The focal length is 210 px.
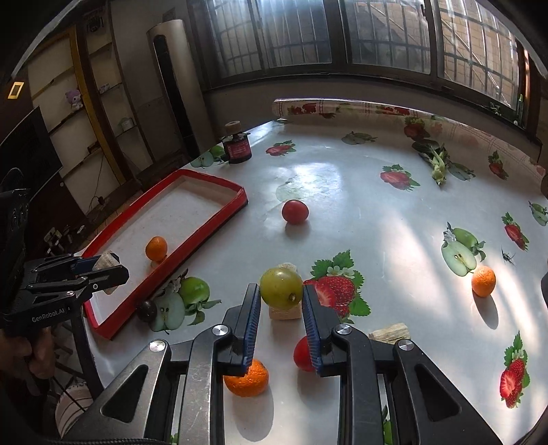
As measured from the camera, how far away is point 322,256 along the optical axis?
0.239 m

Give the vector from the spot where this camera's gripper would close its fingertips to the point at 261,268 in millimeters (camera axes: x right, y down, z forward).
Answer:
(-22, 1, 112)

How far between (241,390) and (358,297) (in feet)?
0.461

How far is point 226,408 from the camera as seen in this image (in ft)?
0.446

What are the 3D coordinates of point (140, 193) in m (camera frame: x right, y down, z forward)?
(-1.198, -0.368, 1.518)

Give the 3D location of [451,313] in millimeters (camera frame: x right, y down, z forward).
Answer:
(182, 82, 156)

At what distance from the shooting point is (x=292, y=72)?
1.251 metres

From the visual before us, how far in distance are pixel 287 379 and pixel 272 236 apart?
0.174 metres

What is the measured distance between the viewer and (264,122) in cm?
163.4

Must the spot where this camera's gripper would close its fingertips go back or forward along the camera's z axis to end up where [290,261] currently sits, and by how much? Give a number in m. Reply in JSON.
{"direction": "forward", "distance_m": 0.112}

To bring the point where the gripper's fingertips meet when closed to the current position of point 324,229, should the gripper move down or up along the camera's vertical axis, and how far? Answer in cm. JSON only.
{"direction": "up", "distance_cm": 4.5}

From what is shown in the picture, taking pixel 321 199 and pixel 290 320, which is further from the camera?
pixel 321 199

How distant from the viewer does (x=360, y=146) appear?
430 millimetres

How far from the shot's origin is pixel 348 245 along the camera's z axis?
0.798ft

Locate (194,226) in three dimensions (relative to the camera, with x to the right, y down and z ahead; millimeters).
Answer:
(-132, -15, 309)

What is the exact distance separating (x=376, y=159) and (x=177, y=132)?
199.5 centimetres

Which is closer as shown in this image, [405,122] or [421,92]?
[405,122]

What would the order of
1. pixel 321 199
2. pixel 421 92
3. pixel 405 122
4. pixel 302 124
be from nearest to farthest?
pixel 321 199, pixel 405 122, pixel 302 124, pixel 421 92

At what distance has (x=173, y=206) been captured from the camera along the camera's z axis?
35.7cm

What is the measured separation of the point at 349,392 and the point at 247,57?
2.245 meters

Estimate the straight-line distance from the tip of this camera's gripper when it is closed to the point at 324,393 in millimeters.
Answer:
103

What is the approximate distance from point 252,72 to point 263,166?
1.644m

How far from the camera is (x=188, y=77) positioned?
4.501ft

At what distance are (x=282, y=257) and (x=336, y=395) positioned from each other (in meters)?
0.163

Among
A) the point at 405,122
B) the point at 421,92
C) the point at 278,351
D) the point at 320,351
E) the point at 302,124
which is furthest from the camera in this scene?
the point at 421,92

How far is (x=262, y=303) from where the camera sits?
20.9 cm
